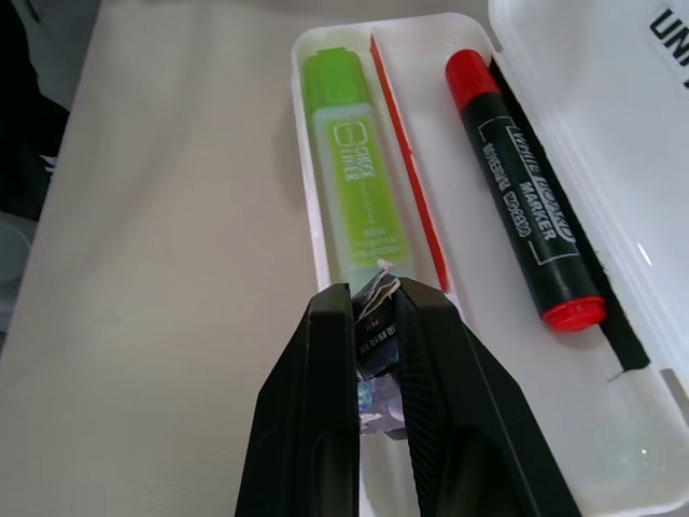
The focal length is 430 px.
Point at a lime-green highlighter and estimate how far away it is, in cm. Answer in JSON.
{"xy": [369, 236], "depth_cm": 13.4}
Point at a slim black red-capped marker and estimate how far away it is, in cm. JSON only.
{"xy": [567, 301], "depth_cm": 12.1}
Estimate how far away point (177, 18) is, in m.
0.214
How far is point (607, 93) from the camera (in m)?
0.133
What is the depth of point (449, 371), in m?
0.066
